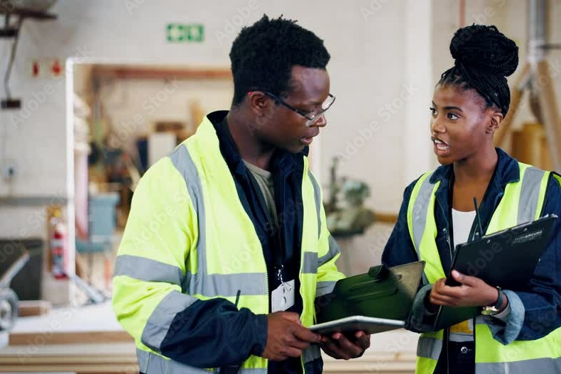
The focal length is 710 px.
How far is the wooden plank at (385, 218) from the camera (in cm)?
649.6
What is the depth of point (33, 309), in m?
5.85
